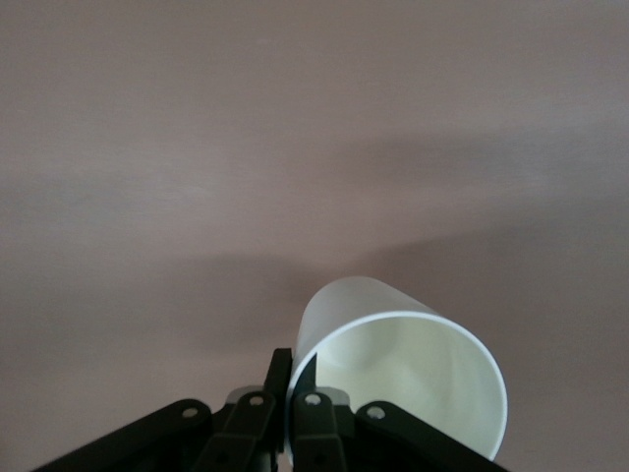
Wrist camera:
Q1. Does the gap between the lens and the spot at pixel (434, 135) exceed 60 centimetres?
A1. nope

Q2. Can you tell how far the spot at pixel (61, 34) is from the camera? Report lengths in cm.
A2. The camera sees the spot at pixel (61, 34) at a depth of 25.5 centimetres.

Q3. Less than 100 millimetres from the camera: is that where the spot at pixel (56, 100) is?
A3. nope

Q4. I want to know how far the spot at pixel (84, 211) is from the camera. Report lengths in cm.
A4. The z-distance from the camera to the spot at pixel (84, 211) is 27.4 centimetres.

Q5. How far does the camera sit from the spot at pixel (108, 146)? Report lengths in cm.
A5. The spot at pixel (108, 146) is at a depth of 26.6 centimetres.

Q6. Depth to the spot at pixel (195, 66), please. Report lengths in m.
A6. The spot at pixel (195, 66) has a depth from the camera of 0.258 metres.

